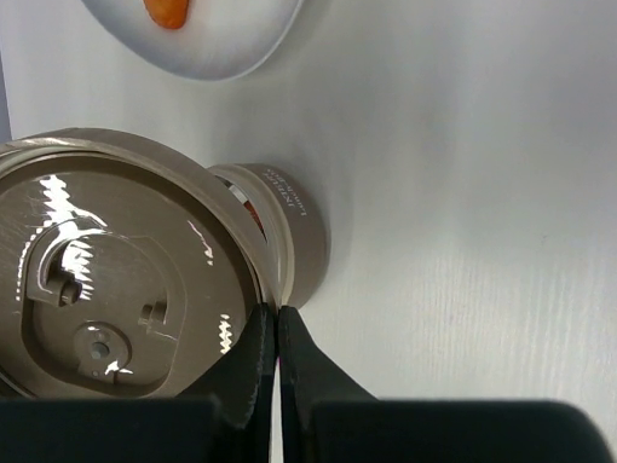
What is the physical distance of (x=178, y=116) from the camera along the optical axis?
0.400m

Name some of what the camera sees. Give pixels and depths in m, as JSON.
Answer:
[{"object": "white plate", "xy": [242, 42], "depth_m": 0.323}]

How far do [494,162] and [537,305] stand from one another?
0.076 m

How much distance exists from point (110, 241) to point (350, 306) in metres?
0.203

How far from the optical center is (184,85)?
1.272 ft

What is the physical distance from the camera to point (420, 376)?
293 mm

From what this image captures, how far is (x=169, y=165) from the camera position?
0.132 meters

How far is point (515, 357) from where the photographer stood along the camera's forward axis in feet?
0.838

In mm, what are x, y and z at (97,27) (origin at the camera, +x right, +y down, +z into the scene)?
(-205, -198, 455)

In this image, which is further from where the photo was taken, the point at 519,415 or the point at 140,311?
the point at 140,311

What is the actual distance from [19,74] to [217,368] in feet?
2.090

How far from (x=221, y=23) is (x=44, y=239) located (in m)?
0.252

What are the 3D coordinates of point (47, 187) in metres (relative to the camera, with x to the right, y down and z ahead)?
(-0.076, -0.013, 0.135)

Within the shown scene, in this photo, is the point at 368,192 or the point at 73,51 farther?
the point at 73,51

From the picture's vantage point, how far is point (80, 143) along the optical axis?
4.99 inches

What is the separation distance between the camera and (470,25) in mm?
246

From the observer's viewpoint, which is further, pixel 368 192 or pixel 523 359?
pixel 368 192

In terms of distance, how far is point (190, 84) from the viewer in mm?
383
